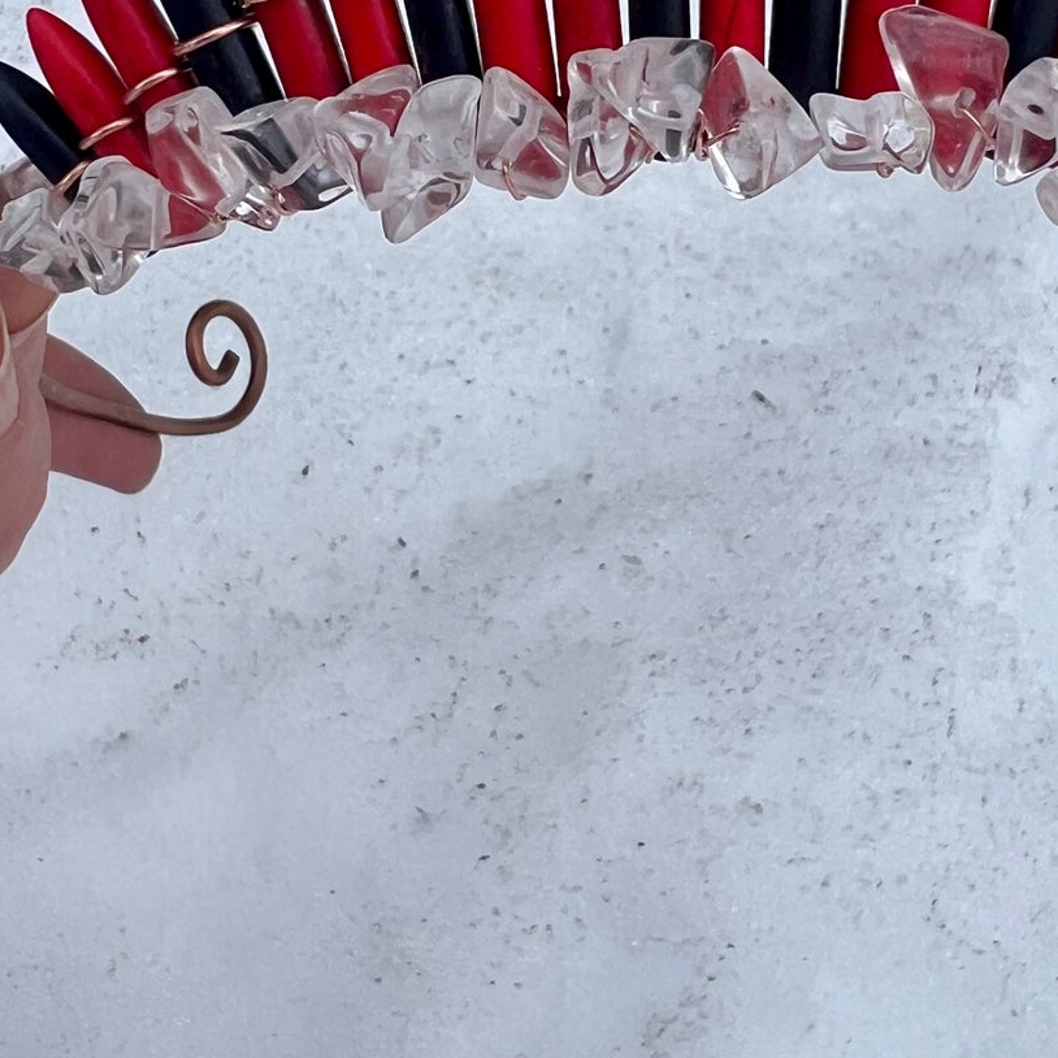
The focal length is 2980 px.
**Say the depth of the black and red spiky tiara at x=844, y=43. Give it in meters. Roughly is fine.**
0.25 m.

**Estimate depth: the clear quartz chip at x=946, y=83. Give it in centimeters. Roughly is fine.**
24 cm.

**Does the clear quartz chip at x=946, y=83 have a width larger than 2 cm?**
No.

